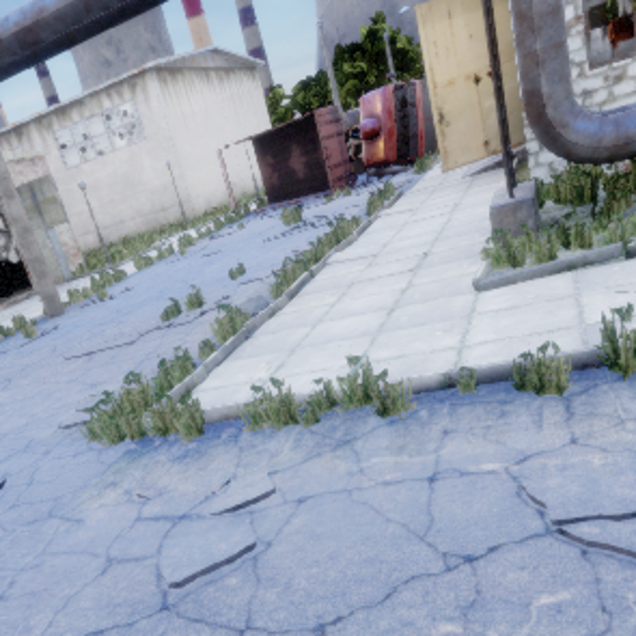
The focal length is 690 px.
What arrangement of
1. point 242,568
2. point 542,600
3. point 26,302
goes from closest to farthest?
point 542,600 → point 242,568 → point 26,302

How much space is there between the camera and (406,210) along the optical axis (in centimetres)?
1780

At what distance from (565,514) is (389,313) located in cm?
529

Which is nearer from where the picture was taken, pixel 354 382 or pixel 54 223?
pixel 354 382

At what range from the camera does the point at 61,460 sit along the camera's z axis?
6605mm

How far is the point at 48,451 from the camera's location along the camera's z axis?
23.0 ft

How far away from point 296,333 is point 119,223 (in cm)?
3412

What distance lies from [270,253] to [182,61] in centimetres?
2775

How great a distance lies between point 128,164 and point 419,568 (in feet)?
128

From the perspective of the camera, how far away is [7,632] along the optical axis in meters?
3.70

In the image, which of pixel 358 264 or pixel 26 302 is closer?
pixel 358 264

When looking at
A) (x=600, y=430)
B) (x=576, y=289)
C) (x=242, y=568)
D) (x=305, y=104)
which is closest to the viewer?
(x=242, y=568)

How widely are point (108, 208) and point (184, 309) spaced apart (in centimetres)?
2954

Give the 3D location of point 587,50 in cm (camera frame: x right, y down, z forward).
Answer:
(450, -439, 1402)

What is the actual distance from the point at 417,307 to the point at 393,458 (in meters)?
4.08

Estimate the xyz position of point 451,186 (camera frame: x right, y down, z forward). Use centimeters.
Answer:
(337, -324, 2019)

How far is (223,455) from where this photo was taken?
18.5 feet

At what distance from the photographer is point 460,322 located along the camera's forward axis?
764 cm

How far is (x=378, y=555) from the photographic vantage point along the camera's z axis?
3688 mm

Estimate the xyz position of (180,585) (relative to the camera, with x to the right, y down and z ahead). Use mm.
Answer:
(-785, 1523, 3668)

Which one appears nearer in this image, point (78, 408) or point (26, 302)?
point (78, 408)

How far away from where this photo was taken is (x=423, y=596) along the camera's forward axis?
3.25m

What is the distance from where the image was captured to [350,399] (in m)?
5.95
